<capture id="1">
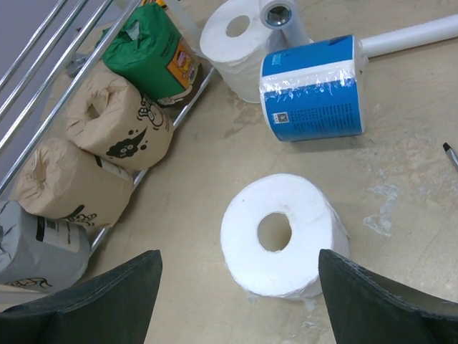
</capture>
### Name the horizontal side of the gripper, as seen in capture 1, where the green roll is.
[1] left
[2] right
[1] left

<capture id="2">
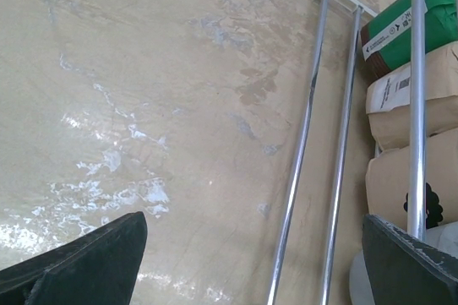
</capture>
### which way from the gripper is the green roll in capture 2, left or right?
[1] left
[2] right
[2] right

